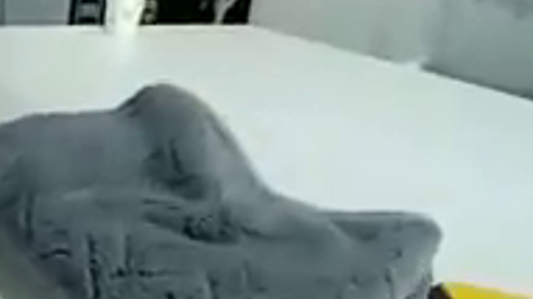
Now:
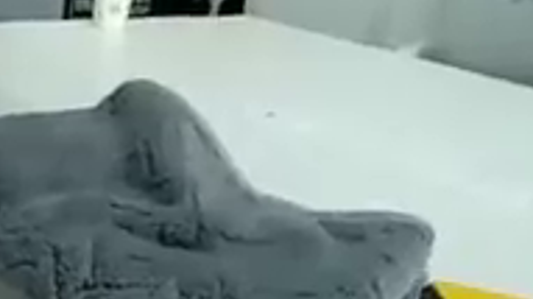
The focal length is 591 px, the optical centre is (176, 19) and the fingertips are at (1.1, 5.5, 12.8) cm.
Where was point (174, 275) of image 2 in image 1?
[203, 264]
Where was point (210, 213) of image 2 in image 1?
[233, 209]
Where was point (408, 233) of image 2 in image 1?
[417, 231]
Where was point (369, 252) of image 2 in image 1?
[381, 248]
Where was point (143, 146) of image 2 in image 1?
[168, 146]
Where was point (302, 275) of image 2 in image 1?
[321, 266]
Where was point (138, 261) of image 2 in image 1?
[170, 250]
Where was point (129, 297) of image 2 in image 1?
[161, 284]
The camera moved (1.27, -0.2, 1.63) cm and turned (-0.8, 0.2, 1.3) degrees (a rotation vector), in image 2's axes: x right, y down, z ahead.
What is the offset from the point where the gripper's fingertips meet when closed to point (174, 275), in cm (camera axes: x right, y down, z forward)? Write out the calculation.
In image 1: (203, 264)
Lens distortion: large, but it mostly cancels out here
With the camera's turn undone = (203, 264) rotated by (0.8, -0.2, -1.3) degrees = (206, 254)
Disparity in x = 206 - 174 = 32 px
Pixels from centre = 206 - 176 = 30 px
Depth = (focal length * move right - pixels from centre * move ahead) / disparity = (591 * 1.27 - 30 * 1.63) / 32 = (750.57 - 48.9) / 32 = 701.67 / 32 = 21.9 cm
Right of the camera ~ -0.1 cm
Down from the camera ~ 10.1 cm
Offset = (right, down, depth) - fingertips = (-0.1, 10.1, 21.9) - (1.1, 5.5, 12.8) = (-1.2, 4.6, 9.1) cm
Would the fingertips close on that exact spot? no
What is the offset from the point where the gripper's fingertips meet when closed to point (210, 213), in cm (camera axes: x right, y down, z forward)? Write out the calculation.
In image 1: (233, 209)
Lens distortion: small
With the camera's turn undone = (233, 209) rotated by (0.8, -0.2, -1.3) degrees = (235, 199)
Disparity in x = 235 - 210 = 25 px
Pixels from centre = 235 - 176 = 59 px
Depth = (focal length * move right - pixels from centre * move ahead) / disparity = (591 * 1.27 - 59 * 1.63) / 25 = (750.57 - 96.17) / 25 = 654.4 / 25 = 26.2 cm
Right of the camera ~ 1.6 cm
Down from the camera ~ 8.9 cm
Offset = (right, down, depth) - fingertips = (1.6, 8.9, 26.2) - (1.1, 5.5, 12.8) = (0.5, 3.4, 13.4) cm
Would the fingertips close on that exact spot? no
